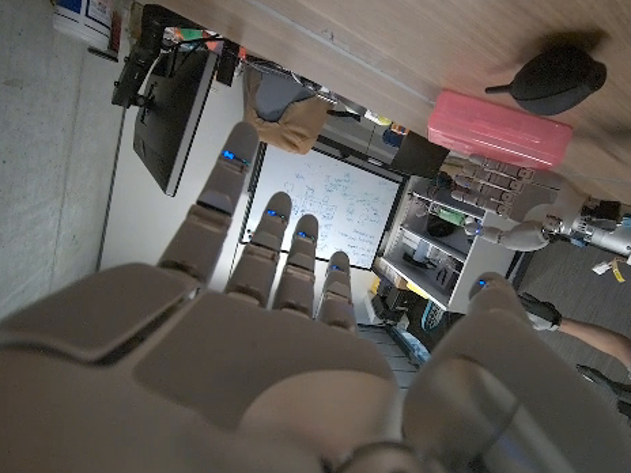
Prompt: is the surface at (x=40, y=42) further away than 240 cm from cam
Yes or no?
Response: no

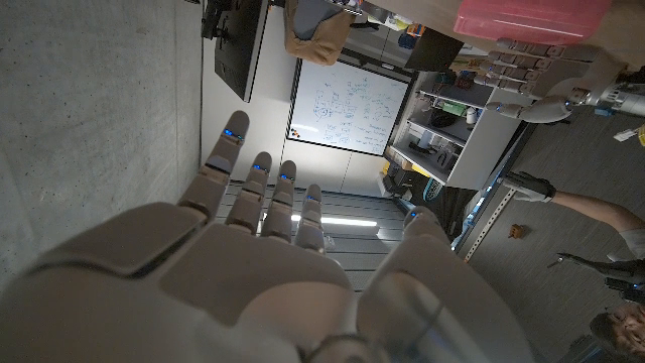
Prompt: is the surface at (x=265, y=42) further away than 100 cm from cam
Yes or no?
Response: yes

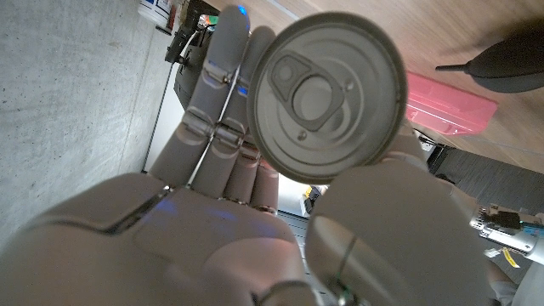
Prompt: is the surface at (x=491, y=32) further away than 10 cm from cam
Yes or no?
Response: yes

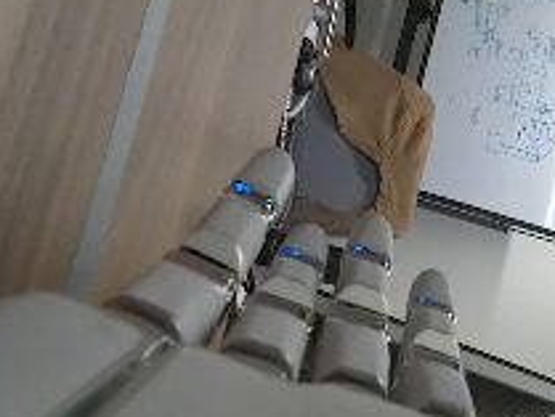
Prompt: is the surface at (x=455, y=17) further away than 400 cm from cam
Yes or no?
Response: no

